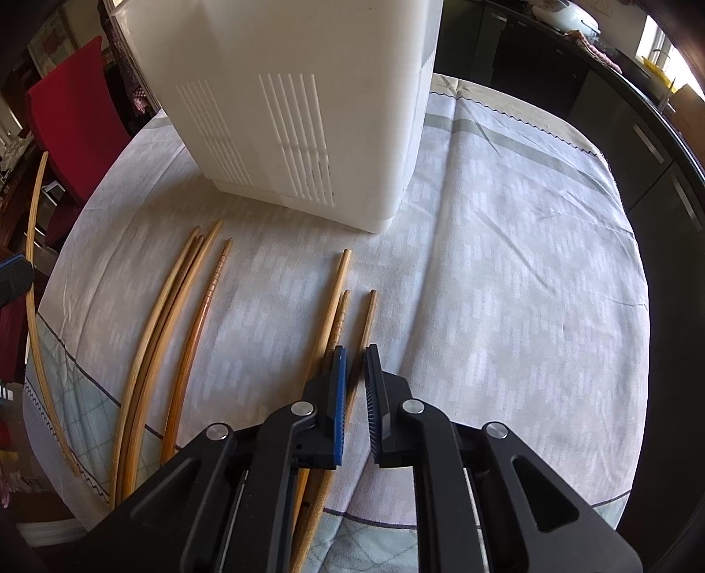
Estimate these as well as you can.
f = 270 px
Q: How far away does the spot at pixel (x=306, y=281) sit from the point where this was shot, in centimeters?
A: 14.5 cm
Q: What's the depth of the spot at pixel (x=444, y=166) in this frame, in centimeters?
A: 17.3 cm
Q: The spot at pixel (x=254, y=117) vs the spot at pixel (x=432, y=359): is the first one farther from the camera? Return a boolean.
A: False
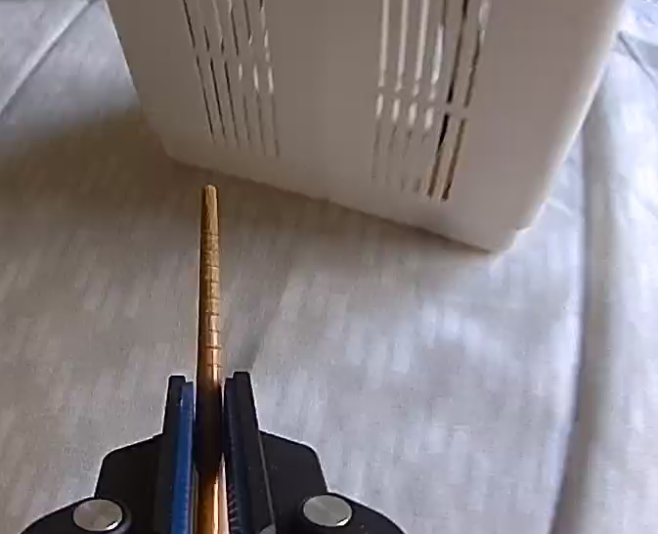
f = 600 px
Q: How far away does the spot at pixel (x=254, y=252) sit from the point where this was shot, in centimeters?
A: 19.4 cm
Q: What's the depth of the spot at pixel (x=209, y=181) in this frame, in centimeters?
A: 20.9 cm
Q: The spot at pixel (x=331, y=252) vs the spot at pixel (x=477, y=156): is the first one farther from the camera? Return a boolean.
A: True
